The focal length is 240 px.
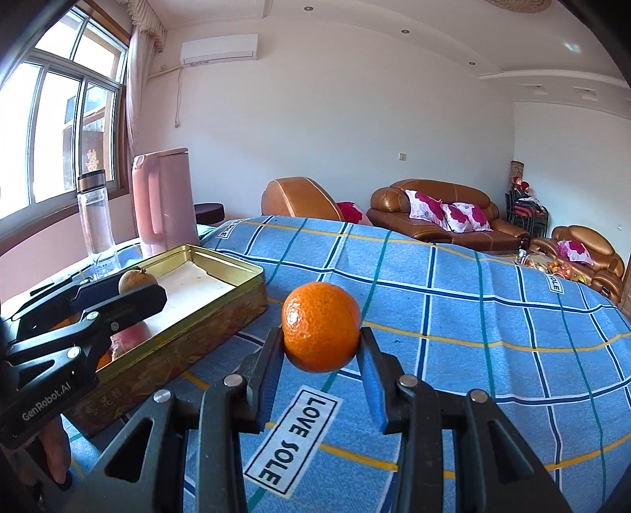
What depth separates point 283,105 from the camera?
203.6 cm

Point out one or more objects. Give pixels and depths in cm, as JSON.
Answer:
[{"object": "tin tray", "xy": [227, 263], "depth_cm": 33.3}, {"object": "orange tangerine", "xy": [322, 326], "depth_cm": 10.2}, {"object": "blue checked cloth", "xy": [454, 316], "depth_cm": 27.1}]

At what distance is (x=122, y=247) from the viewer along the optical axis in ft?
1.417

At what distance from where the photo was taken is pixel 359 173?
2.533 meters

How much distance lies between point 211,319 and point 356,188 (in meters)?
2.632

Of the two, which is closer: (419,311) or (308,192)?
(419,311)

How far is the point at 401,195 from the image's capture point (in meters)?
2.372

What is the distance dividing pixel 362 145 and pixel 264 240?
8.092 ft

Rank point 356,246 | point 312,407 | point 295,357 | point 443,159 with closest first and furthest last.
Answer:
point 295,357
point 312,407
point 356,246
point 443,159

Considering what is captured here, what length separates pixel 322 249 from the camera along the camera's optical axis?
39.4 cm

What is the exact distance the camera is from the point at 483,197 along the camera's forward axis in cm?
270.6

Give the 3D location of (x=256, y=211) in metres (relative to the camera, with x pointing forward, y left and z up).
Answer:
(2.462, 0.655, 0.636)

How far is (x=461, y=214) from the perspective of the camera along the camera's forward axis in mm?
2265

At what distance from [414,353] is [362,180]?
2.631m

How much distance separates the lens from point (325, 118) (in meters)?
2.193

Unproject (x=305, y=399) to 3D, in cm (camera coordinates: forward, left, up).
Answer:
(17.9, 1.1, -10.4)

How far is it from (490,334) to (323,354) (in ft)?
0.827

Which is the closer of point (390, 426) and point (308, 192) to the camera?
point (390, 426)
